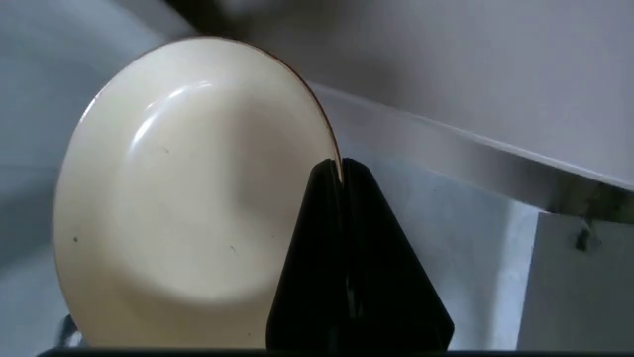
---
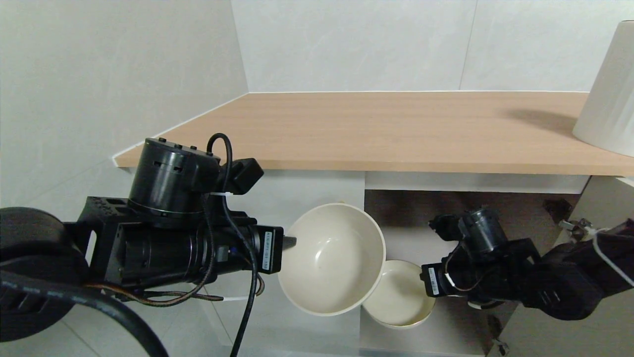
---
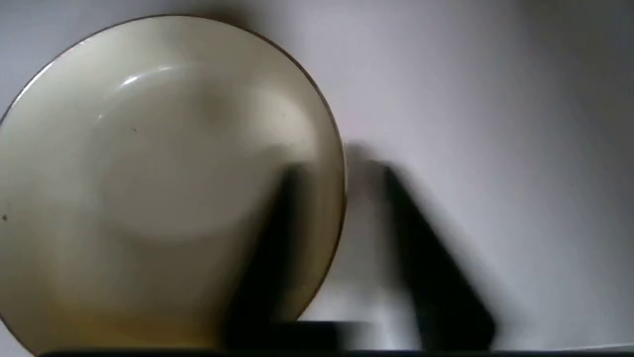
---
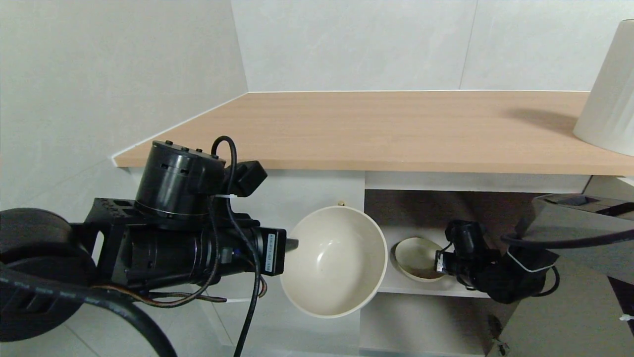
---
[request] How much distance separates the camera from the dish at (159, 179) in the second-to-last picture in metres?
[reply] 0.175
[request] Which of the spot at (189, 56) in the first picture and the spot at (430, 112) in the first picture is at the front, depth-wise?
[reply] spot at (189, 56) in the first picture
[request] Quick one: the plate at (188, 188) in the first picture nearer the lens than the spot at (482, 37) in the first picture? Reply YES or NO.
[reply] YES.
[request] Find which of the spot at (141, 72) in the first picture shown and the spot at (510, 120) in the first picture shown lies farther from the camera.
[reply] spot at (510, 120) in the first picture shown
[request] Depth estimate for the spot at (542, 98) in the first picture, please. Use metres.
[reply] 0.248
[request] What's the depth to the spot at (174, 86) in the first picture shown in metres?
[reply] 0.176
